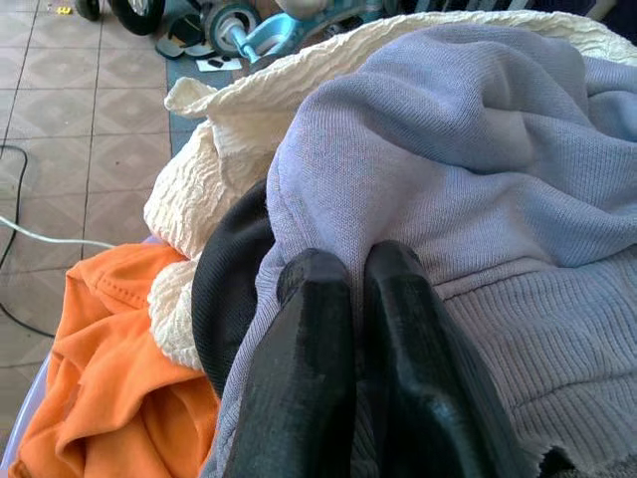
Length of the dark garment?
53 mm
the depth at the dark garment?
107 mm
Width across the dark garment, please.
18 mm
Is the cream crinkled cloth nearer to the camera than the lilac knit sweater, or the other way round?
The lilac knit sweater
